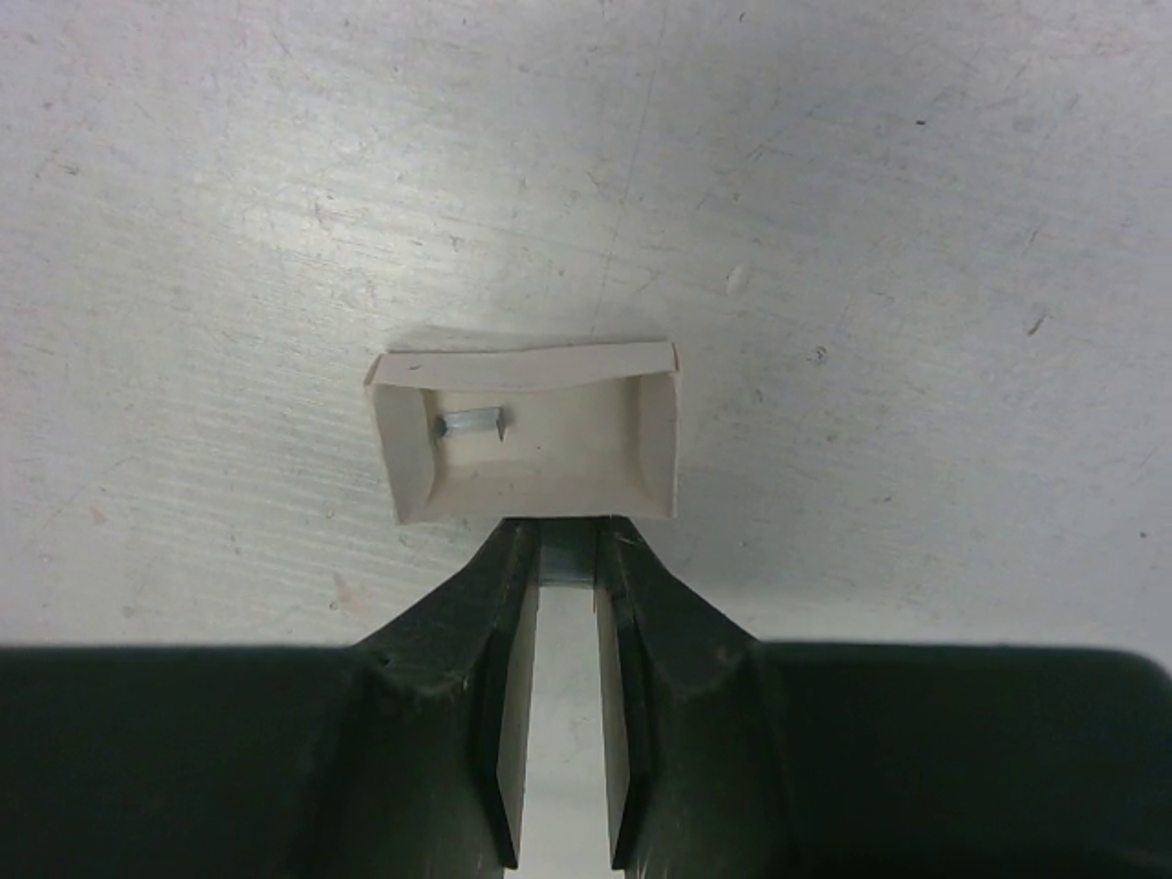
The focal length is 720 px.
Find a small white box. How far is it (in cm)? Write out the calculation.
Position in the image: (583, 444)
Edge pixels: (379, 435), (675, 429)
Apparent size = √((675 - 379)² + (435 - 429)²) = 296 px
Actual size ≈ 5.4 cm
Distance = focal length · actual size / apparent size = 720 · 5.4 / 296 = 13.1 cm
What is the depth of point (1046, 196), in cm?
11.5
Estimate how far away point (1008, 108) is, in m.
0.109
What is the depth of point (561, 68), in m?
0.108
